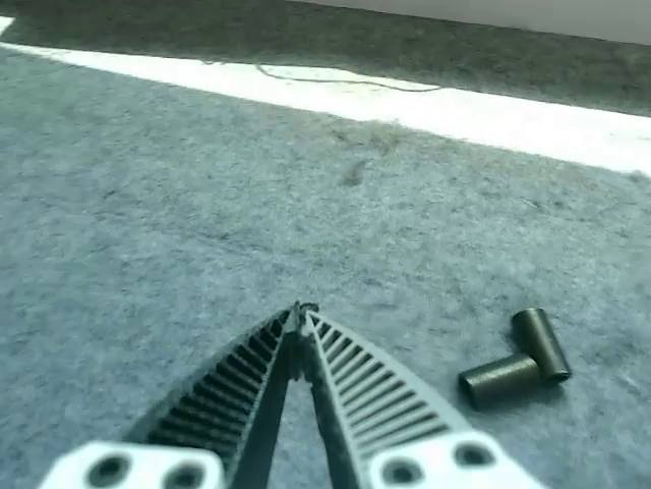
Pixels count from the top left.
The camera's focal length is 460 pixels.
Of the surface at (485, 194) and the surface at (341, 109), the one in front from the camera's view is the surface at (485, 194).
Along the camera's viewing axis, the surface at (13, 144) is thirty-four centimetres out.
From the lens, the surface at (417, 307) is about twenty-five centimetres away.
